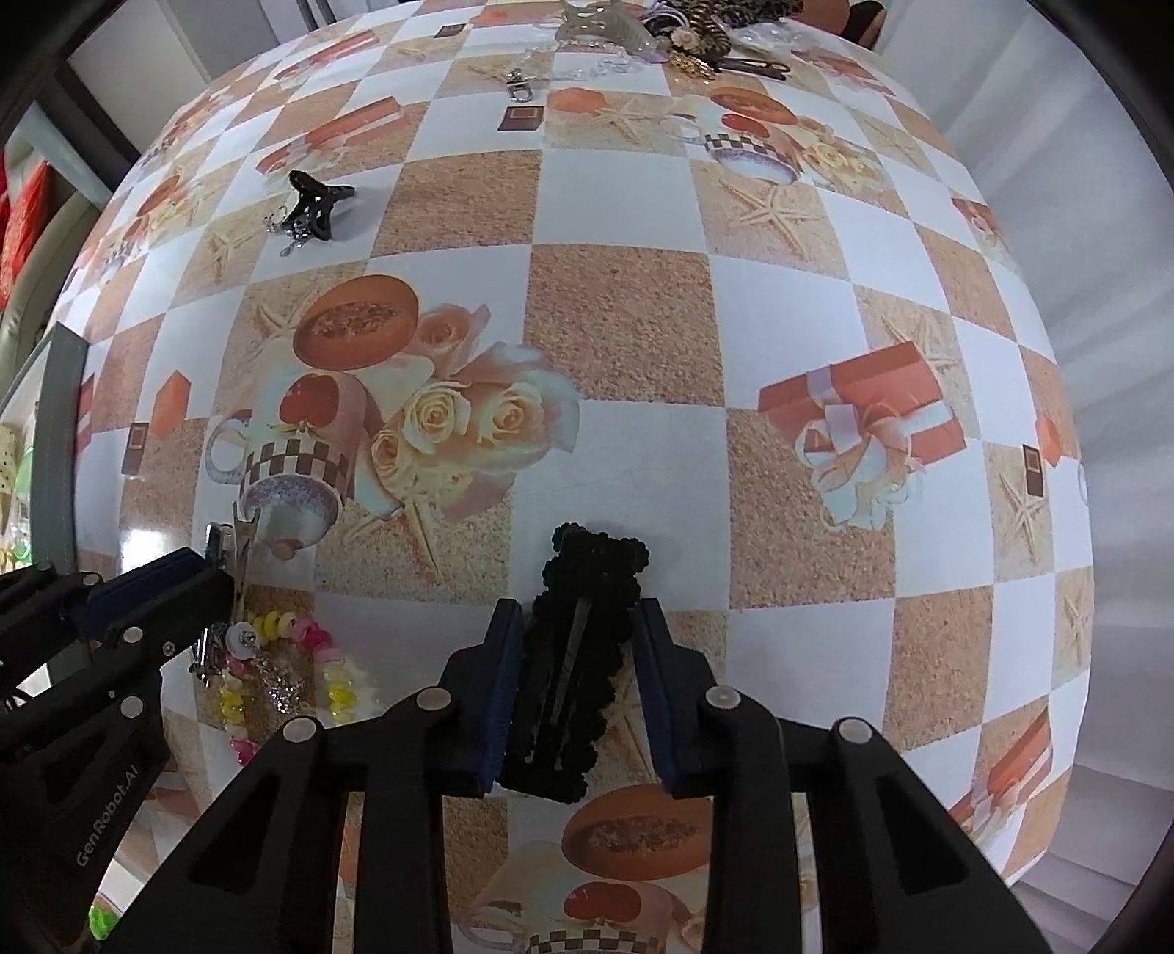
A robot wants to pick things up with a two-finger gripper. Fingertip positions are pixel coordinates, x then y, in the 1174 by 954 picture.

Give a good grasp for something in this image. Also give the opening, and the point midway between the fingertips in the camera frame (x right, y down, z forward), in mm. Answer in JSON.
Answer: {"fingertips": [[288, 205], [362, 208]], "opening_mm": 50, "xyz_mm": [-112, -130, 145]}

